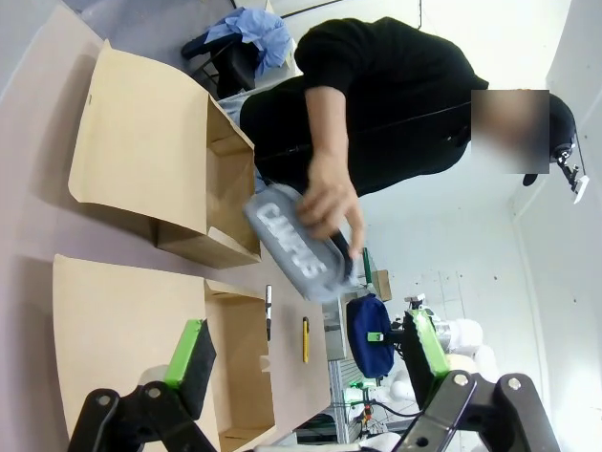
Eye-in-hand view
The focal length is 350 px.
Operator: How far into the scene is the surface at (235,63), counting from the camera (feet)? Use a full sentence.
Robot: From where the picture was taken, the surface at (235,63) is about 6.7 ft away.
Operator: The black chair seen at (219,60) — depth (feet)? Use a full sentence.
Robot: The black chair seen at (219,60) appears at a camera distance of 7.1 ft.
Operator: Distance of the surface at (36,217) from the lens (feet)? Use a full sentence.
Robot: The estimated depth of the surface at (36,217) from the camera is 0.9 ft.
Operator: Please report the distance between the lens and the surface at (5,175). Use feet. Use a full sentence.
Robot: Measured from the camera, the surface at (5,175) is 0.8 ft away.
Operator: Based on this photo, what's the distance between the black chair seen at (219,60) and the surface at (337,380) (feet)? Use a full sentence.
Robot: The 3D distance between the black chair seen at (219,60) and the surface at (337,380) comes to 7.2 ft.
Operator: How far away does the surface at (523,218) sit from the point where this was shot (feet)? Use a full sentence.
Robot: From the lens, the surface at (523,218) is about 11.0 ft away.
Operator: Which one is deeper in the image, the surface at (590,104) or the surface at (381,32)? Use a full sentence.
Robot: Out of the surface at (381,32) and the surface at (590,104), the one further from the camera is the surface at (590,104).
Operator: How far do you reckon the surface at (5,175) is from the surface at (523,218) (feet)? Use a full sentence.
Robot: The surface at (523,218) lies at a distance from the surface at (5,175) of about 13.7 ft.
